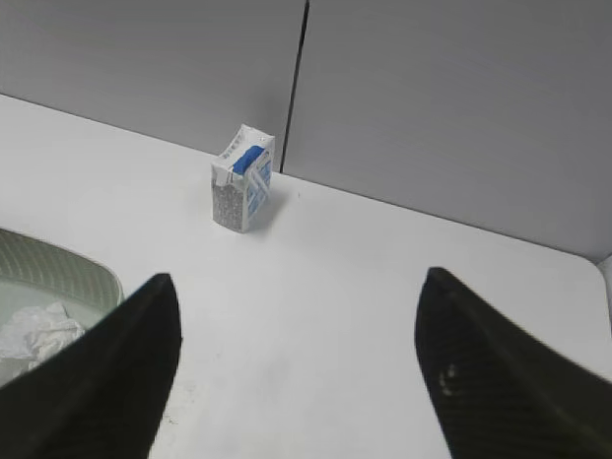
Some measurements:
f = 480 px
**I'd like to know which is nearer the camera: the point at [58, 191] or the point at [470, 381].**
The point at [470, 381]

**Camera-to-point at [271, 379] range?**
0.449 m

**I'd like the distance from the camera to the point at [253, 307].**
0.483 m

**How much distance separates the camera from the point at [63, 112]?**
0.592 m

